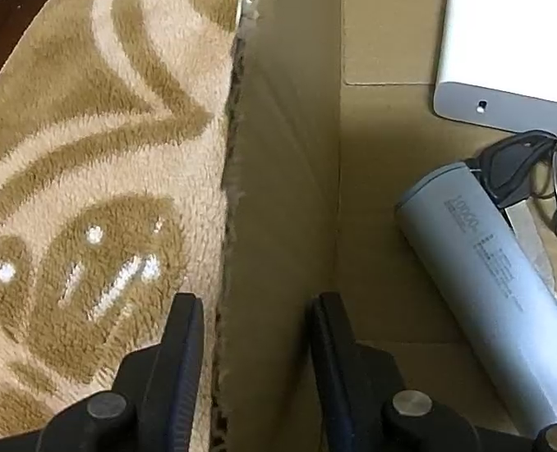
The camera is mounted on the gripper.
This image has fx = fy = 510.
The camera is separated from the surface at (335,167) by 6.7in.
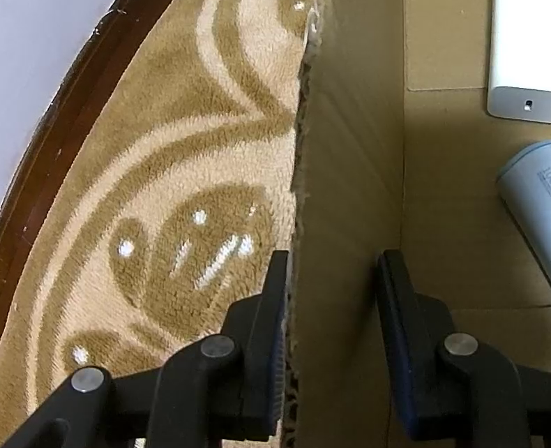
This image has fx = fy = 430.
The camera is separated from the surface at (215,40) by 10.7in.
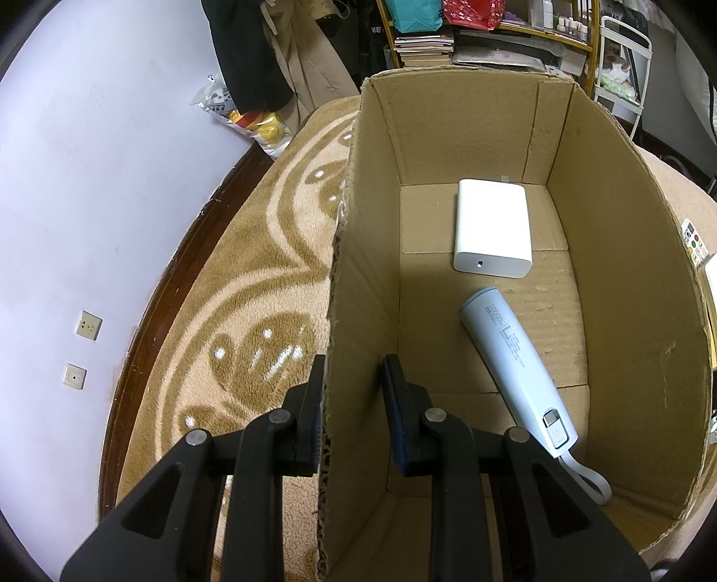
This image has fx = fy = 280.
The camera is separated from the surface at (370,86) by 5.2in.
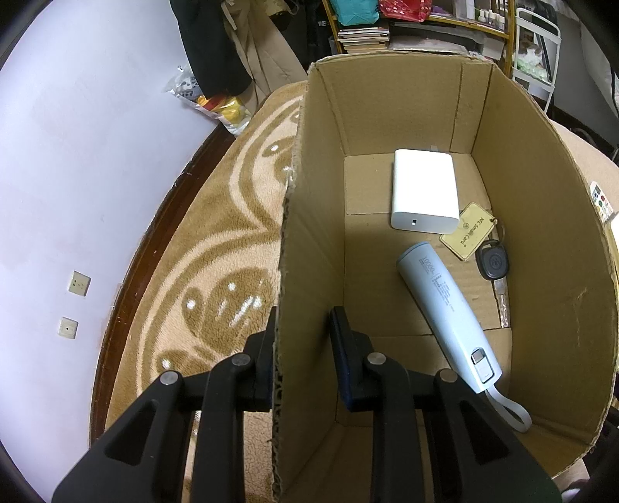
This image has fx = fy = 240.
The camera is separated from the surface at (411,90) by 5.5in.
